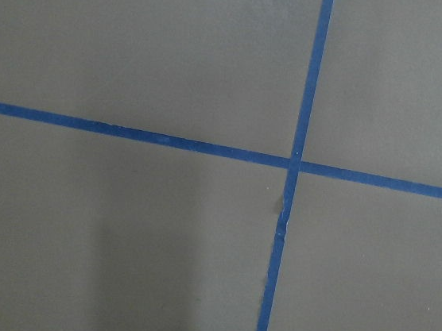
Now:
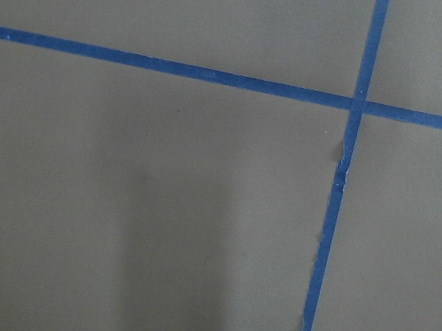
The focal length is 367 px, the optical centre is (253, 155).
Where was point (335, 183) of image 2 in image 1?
[278, 233]
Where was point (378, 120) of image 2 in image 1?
[312, 177]
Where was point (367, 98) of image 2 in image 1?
[302, 159]
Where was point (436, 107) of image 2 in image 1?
[360, 165]
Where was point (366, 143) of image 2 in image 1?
[303, 197]
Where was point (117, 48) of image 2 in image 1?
[80, 117]
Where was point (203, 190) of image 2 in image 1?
[160, 242]
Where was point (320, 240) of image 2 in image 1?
[266, 284]
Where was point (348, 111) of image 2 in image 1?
[287, 170]
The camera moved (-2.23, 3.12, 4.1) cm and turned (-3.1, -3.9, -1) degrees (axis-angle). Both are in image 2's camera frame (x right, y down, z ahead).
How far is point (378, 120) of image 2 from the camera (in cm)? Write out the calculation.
Same point in image 1: (312, 177)
Lens distortion: small
Corrected for the turn = (312, 177) rotated by (3.1, 3.9, 1) degrees = (338, 159)
Disparity in x = 338 - 378 = -40 px
Pixels from centre = 338 - 253 = 85 px
Depth = (focal length * move right - pixels from centre * move ahead) / disparity = (367 * (-2.23) - 85 * 4.1) / (-40) = (-818.41 - 348.5) / (-40) = -1166.91 / (-40) = 29.2 cm
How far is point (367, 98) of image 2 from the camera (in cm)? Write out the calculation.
Same point in image 1: (302, 159)
Lens distortion: small
Corrected for the turn = (302, 159) rotated by (3.1, 3.9, 1) degrees = (328, 140)
Disparity in y = 140 - 98 = 42 px
Pixels from centre = 140 - 155 = -15 px
Depth = (focal length * move down - pixels from centre * move ahead) / disparity = (367 * 3.12 - (-15) * 4.1) / 42 = (1145.04 - (-61.5)) / 42 = 1206.54 / 42 = 28.7 cm
